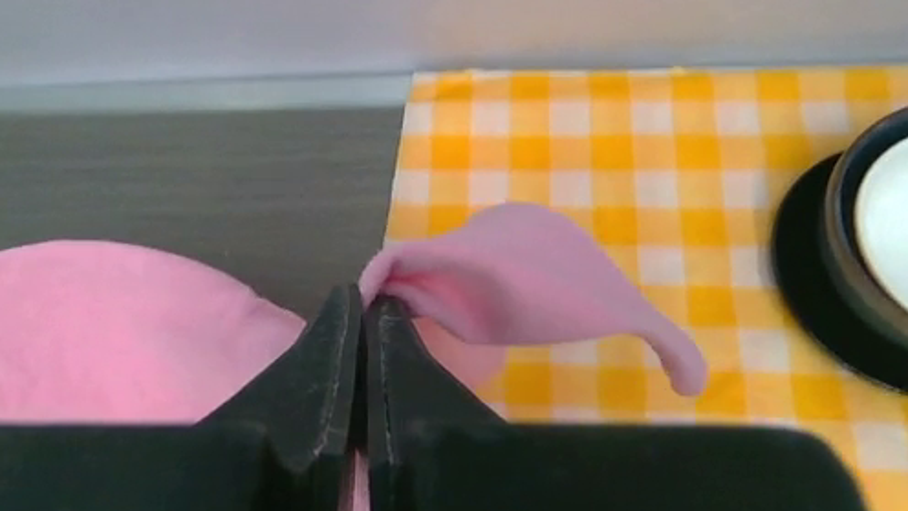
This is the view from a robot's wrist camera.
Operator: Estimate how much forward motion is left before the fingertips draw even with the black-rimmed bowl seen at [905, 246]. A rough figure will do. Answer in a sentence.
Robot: Along the gripper's pointing direction, the black-rimmed bowl seen at [905, 246] lies ahead of the fingertips by 15 cm.
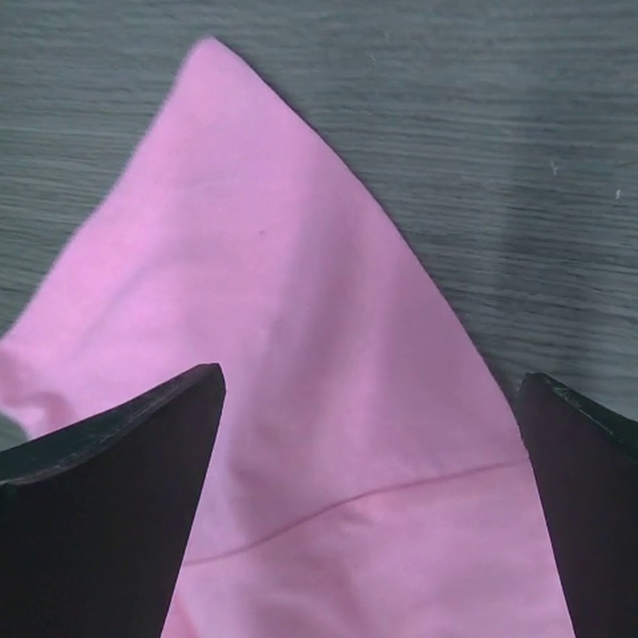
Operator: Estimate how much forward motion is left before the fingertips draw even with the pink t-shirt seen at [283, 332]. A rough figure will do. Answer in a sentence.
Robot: Along the gripper's pointing direction, the pink t-shirt seen at [283, 332] lies ahead of the fingertips by 4 cm.
